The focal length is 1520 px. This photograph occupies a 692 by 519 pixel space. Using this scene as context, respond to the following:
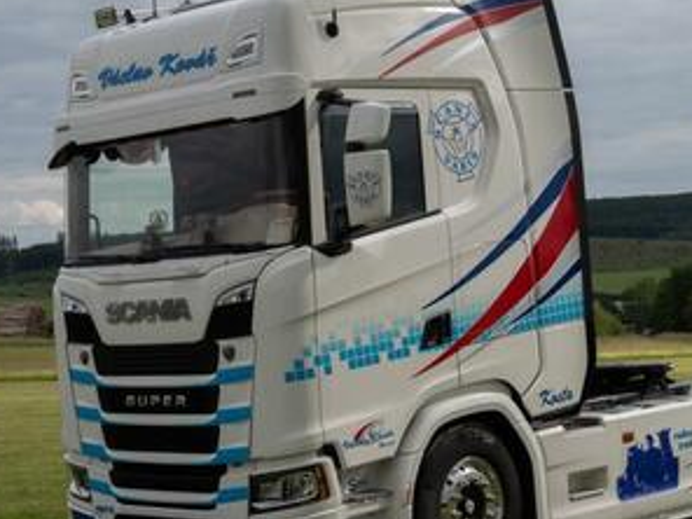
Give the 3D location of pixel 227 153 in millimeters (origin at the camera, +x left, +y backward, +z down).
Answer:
(786, -10062, -709)

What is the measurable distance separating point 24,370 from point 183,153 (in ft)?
198

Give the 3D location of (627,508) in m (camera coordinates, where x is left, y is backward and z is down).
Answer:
(-2.09, -11.40, 1.85)

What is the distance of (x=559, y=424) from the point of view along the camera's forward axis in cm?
1116

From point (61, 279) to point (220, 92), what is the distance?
75.8 inches

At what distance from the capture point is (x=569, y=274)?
11.4m

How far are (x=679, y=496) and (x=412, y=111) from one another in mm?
3860

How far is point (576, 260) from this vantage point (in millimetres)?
11442

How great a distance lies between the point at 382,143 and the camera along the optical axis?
396 inches

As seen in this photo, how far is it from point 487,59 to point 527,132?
2.00 feet

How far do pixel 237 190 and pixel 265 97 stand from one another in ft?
2.13

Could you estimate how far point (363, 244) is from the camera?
9.80 m

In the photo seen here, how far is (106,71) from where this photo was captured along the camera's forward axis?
438 inches

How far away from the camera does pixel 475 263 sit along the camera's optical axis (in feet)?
34.7

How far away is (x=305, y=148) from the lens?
9.70 meters

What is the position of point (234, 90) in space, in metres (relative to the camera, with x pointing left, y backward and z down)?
(0.73, -9.98, -1.12)

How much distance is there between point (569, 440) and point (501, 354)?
0.87m

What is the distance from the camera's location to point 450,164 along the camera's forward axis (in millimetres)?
10556
